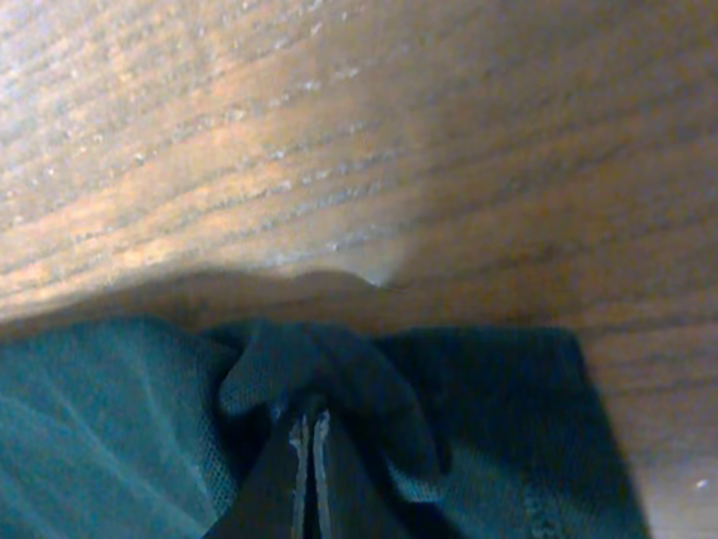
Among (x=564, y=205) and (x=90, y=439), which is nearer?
(x=564, y=205)

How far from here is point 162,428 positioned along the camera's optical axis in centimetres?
11.4

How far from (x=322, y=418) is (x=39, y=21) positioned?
4.82 inches

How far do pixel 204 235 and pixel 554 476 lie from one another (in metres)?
0.087

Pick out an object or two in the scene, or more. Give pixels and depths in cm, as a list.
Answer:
- black fabric (314, 367): 10.0 cm

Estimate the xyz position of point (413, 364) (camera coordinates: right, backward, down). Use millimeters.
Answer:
(10, -97, 19)

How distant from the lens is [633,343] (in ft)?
0.286

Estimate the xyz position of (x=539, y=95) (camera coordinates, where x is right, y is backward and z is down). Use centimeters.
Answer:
(3.0, -8.5, -2.9)

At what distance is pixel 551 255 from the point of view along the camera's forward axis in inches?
3.50

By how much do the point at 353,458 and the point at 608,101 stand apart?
6.9cm

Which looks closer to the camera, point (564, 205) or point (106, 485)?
point (564, 205)

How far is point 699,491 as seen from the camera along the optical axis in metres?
0.088

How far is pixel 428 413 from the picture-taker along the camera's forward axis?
3.81 inches

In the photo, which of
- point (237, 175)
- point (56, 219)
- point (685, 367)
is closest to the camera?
point (685, 367)

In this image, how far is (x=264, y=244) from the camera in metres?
0.107

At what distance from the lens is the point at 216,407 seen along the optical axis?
0.350 feet

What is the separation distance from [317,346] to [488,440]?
37 mm

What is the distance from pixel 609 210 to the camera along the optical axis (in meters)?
0.085
